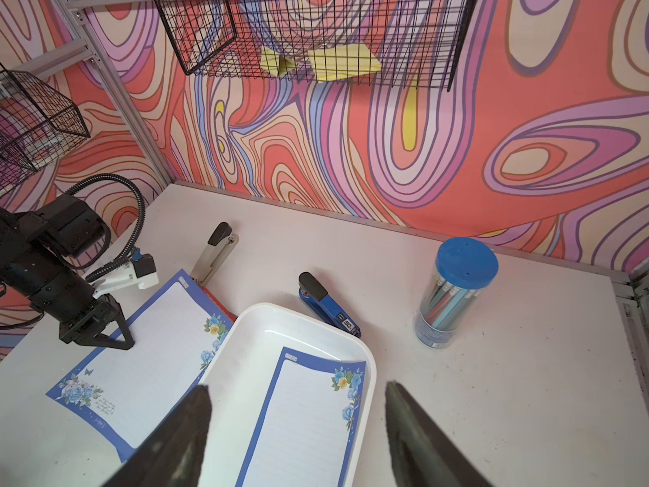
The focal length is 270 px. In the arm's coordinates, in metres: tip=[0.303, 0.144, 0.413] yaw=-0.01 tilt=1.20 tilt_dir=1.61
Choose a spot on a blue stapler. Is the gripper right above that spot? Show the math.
Blue stapler: at (329, 305)
Where the gripper would land: (332, 482)
Offset right in the image ≈ 0.012 m
Offset up in the image ≈ 0.237 m
Image right, in the arm's axes = (cos(yaw), sin(yaw)) = (cos(-0.01), sin(-0.01)) = (1.000, -0.010)
Image up, in the arm's axes = (-sin(yaw), cos(yaw)) = (0.010, 1.000)
Move = offset right * image right + offset up * image up = 0.012 * (1.000, -0.010) + 0.237 * (0.010, 1.000) = (0.014, 0.237) m
New position = tip + move = (0.303, 0.144) + (0.014, 0.237) = (0.317, 0.381) m
Length of the move = sqrt(0.014^2 + 0.237^2) = 0.237 m
Lined up (within 0.02 m)? 0.237 >= 0.02, so no
